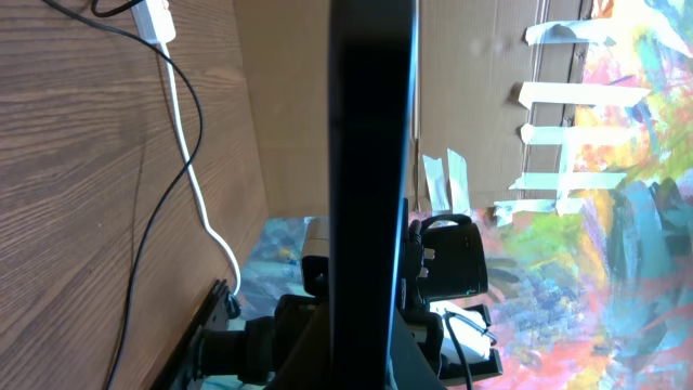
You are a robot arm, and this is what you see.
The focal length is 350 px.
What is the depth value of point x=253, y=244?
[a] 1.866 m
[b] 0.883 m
[b]

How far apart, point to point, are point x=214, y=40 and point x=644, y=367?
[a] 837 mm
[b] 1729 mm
[b]

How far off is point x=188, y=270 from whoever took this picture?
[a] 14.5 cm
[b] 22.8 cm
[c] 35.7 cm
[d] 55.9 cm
[d]

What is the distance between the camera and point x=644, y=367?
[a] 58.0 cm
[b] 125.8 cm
[b]

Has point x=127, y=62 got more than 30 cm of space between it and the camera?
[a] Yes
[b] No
[a]

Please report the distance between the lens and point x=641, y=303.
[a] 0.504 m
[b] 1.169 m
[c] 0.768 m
[b]

